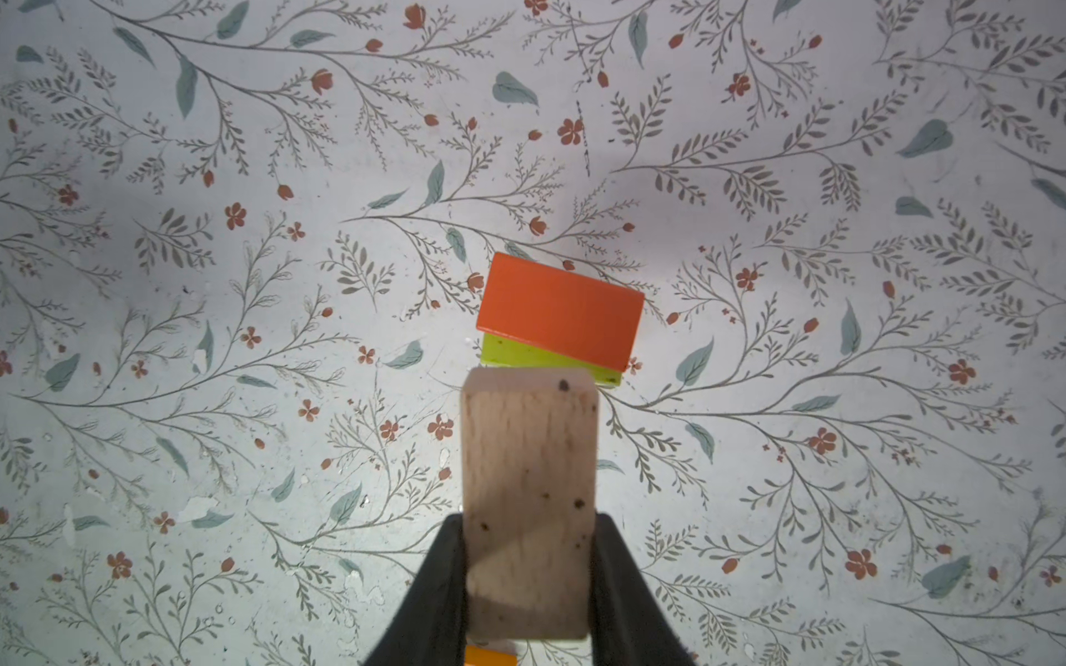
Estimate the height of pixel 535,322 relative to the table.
around 10.5 cm

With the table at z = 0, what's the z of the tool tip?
around 15.1 cm

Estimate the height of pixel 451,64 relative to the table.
around 0.0 cm

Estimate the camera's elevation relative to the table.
around 24.4 cm

